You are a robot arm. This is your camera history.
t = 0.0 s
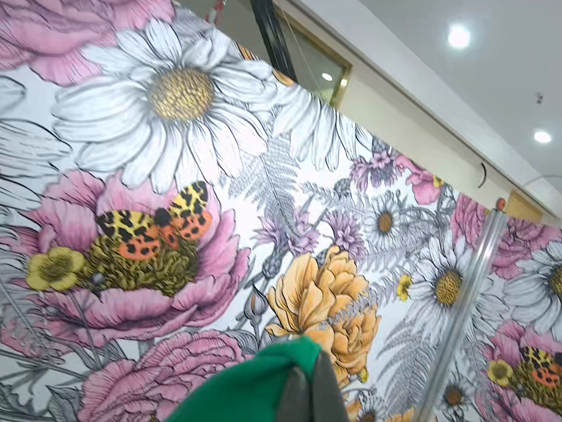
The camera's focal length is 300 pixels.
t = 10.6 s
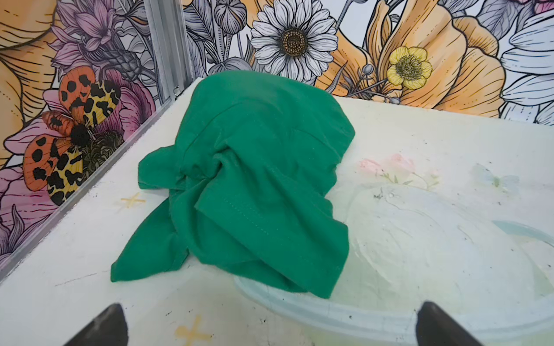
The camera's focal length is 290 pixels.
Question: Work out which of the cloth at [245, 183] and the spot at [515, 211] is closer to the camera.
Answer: The cloth at [245, 183]

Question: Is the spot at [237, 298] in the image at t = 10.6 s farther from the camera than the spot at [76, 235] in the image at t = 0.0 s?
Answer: No

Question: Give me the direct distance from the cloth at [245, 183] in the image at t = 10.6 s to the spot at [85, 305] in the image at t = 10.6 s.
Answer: About 13.8cm

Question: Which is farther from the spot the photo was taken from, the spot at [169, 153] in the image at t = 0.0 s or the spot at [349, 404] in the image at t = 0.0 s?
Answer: The spot at [349, 404] in the image at t = 0.0 s

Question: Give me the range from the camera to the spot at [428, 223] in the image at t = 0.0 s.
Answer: About 70.8cm

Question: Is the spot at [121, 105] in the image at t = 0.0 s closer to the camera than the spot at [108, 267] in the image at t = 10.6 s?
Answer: No

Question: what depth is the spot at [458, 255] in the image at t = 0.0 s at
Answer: About 77.7cm

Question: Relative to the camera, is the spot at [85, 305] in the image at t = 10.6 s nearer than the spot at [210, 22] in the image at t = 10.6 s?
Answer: Yes

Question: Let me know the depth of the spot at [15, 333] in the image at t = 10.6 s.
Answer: About 19.7cm

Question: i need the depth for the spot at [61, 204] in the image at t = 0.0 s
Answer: About 42.4cm

